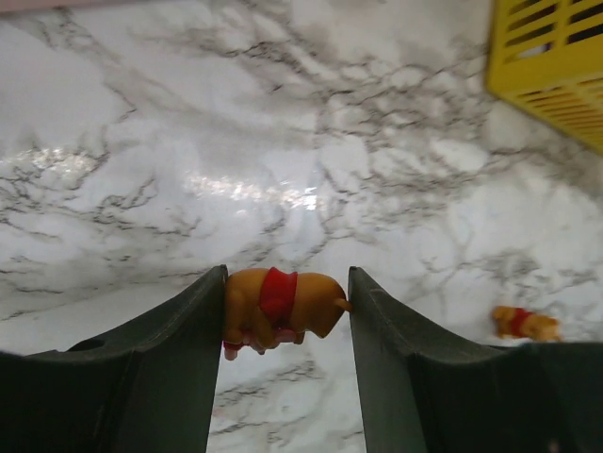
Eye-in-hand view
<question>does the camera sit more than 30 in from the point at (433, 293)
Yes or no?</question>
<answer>no</answer>
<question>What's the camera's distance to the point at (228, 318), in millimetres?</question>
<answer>It's 135 mm away.</answer>
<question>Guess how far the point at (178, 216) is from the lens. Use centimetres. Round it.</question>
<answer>Roughly 20 cm.</answer>
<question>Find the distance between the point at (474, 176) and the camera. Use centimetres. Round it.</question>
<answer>33 cm from the camera.</answer>
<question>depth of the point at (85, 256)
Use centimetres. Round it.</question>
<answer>It's 18 cm away.</answer>
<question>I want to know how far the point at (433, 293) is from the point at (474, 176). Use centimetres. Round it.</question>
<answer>The distance is about 11 cm.</answer>
